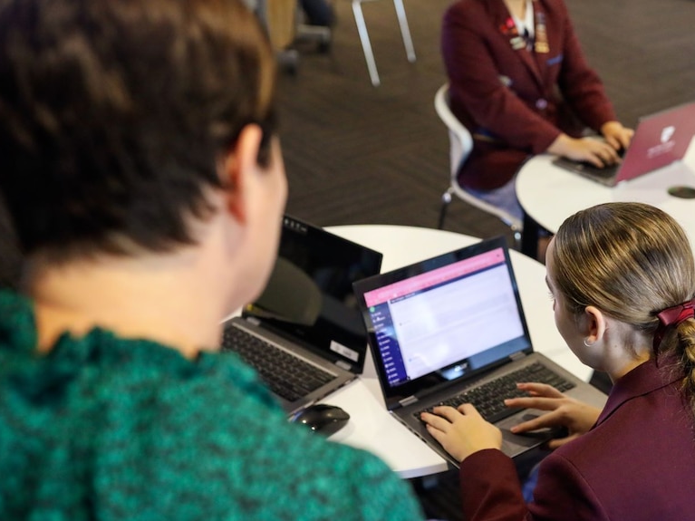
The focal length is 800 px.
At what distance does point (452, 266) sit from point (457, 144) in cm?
125

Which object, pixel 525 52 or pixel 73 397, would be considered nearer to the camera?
pixel 73 397

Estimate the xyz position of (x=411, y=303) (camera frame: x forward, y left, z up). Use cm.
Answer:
(140, -11, -8)

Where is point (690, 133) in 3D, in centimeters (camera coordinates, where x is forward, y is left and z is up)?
(219, -94, 35)

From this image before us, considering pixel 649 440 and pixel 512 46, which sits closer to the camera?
pixel 649 440

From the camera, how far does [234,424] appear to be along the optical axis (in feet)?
1.62

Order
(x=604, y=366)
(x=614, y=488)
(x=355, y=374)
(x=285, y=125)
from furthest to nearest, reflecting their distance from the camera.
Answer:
(x=285, y=125)
(x=355, y=374)
(x=604, y=366)
(x=614, y=488)

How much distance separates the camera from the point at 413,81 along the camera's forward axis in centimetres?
491

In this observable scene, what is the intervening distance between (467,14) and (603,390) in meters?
1.23

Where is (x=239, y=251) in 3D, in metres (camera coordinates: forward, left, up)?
(0.57, 0.08, 0.01)

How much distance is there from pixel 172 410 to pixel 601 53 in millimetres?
5514

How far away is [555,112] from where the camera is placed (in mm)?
2665

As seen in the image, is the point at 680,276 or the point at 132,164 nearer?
the point at 132,164

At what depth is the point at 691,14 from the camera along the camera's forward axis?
636 centimetres

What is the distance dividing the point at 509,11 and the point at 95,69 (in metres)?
2.29

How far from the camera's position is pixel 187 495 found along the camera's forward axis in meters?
0.47

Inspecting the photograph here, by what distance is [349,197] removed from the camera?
3.55 meters

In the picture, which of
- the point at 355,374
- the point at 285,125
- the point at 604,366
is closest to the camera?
the point at 604,366

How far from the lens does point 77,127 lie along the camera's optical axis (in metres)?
0.47

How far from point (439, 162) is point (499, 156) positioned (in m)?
1.37

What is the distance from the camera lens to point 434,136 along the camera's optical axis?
13.7 feet

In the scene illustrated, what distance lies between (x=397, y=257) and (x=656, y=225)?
738 mm

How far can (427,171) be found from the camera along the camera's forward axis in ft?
12.5
